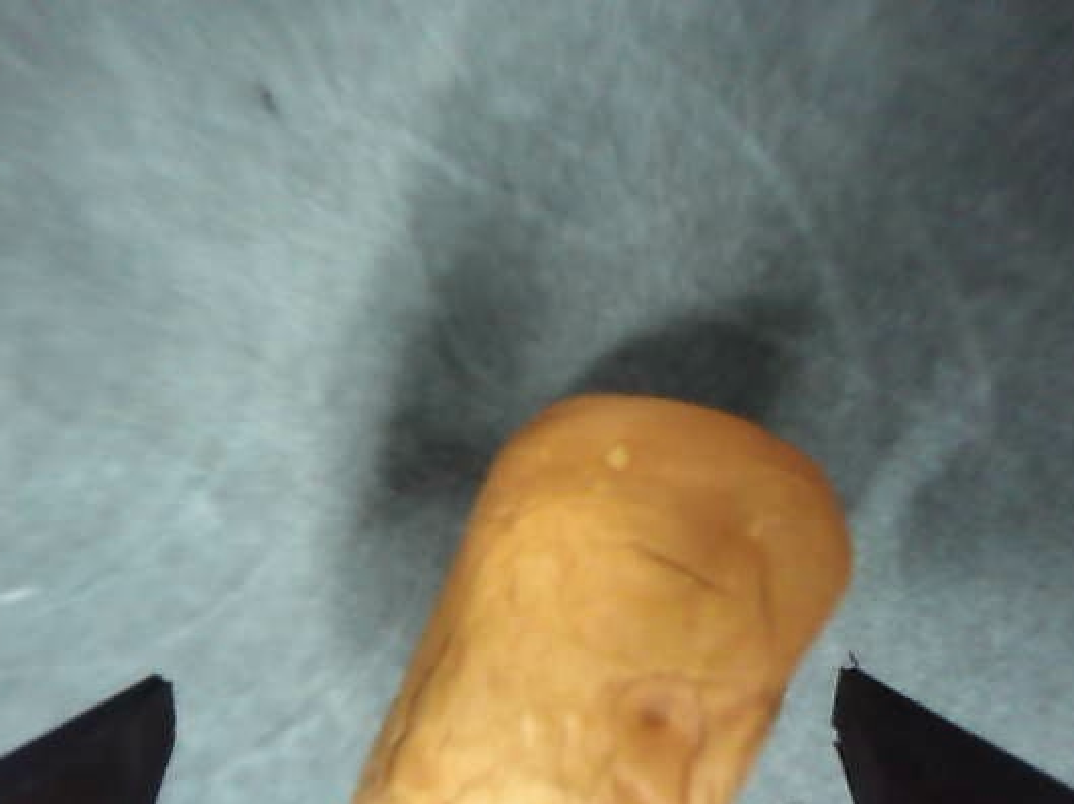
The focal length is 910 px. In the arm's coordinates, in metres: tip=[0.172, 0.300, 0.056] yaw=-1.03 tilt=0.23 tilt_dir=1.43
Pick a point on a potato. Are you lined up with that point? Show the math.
Potato: at (608, 689)
Where the gripper would land: (511, 704)
Error right in the image ≈ 0.013 m
Error up in the image ≈ 0.008 m
Image right, in the arm's axes = (cos(yaw), sin(yaw)) = (cos(-1.03), sin(-1.03)) = (0.515, -0.857)
Image up, in the arm's axes = (-sin(yaw), cos(yaw)) = (0.857, 0.515)
Move = error right × image right + error up × image up = 0.013 × (0.515, -0.857) + 0.008 × (0.857, 0.515) = (0.014, -0.007) m
New position = tip + move = (0.172, 0.300) + (0.014, -0.007) = (0.186, 0.293) m
Length of the move = √(0.014² + (-0.007)²) = 0.016 m
Lined up (within 0.02 m)? 0.016 < 0.02, so yes
